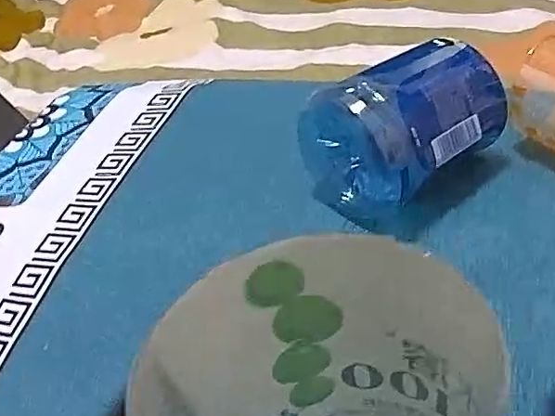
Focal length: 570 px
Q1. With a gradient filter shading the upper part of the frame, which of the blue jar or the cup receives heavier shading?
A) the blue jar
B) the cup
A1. A

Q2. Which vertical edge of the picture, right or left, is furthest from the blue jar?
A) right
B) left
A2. B

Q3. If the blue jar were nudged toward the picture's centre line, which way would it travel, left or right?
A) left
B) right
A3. A

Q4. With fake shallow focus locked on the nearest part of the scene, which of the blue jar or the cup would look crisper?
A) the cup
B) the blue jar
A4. A

